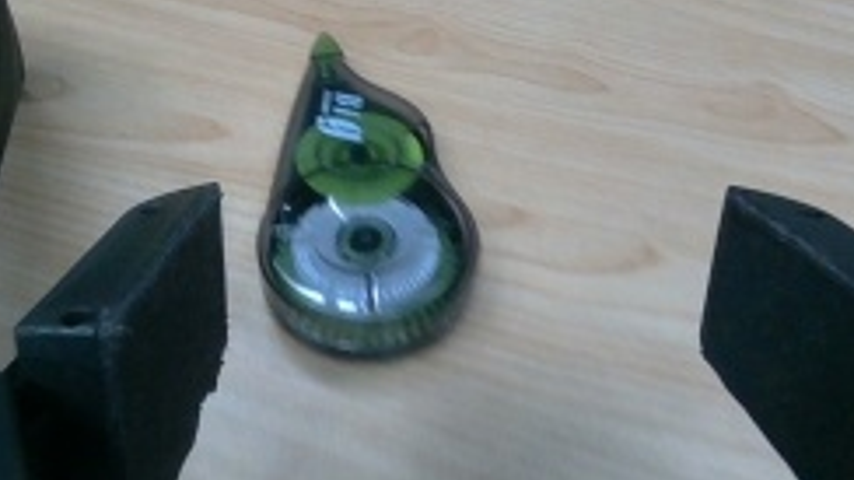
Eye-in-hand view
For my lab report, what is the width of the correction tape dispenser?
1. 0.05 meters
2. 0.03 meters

1. 0.05 meters

